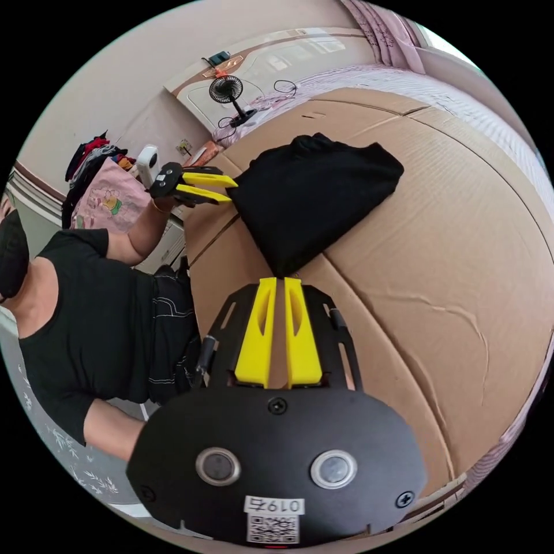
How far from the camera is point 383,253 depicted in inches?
6.98

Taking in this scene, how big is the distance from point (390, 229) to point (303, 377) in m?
0.213

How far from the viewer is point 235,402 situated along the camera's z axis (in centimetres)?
4.4

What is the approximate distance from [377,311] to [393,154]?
30.0 centimetres

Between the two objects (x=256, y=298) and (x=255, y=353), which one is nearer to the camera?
(x=255, y=353)

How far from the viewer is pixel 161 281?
396 millimetres

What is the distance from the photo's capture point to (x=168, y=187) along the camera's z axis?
0.246m

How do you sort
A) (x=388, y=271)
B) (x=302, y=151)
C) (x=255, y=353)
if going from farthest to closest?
1. (x=302, y=151)
2. (x=388, y=271)
3. (x=255, y=353)

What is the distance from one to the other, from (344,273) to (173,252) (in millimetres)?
1237

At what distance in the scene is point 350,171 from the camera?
18.3cm

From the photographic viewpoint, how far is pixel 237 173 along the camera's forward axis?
407 millimetres

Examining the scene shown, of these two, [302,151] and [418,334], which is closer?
[418,334]

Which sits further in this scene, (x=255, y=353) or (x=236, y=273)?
(x=236, y=273)

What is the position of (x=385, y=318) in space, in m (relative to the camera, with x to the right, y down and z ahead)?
(0.119, 0.042, 0.156)

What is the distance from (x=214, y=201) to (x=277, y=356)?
0.312 meters

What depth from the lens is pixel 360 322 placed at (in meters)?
0.167

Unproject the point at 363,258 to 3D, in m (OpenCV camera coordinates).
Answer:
(0.106, -0.027, 0.187)

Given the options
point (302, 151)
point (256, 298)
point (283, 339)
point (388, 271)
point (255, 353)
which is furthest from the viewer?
point (302, 151)

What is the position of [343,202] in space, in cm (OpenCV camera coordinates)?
(7.9, -9.6, 18.0)

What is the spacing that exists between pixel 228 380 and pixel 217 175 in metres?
0.381

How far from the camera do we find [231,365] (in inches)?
2.42

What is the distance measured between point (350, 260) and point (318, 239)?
51 mm

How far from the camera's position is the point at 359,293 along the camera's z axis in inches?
7.00
